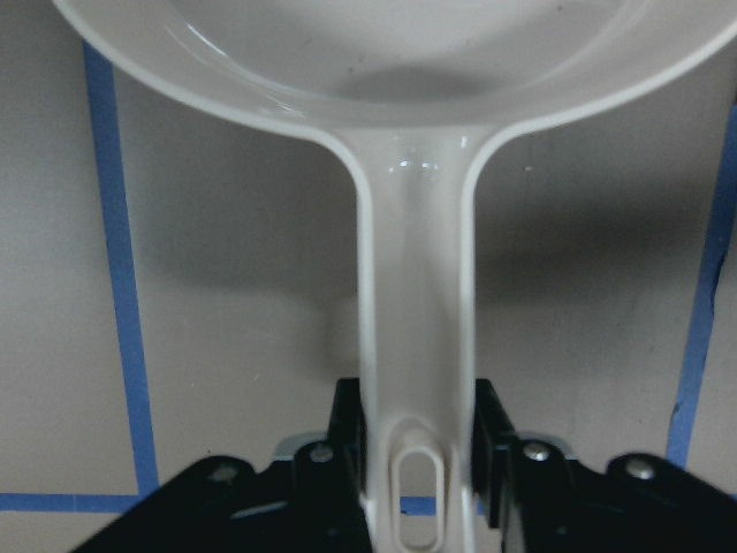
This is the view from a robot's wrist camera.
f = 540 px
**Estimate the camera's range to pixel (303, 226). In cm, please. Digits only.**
21.0

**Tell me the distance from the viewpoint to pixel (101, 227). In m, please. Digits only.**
0.210

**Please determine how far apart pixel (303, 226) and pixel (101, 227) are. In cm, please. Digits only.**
7.9

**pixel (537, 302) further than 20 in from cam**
no

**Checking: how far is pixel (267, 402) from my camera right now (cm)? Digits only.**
23.0

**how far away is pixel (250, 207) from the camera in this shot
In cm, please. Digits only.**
20.8

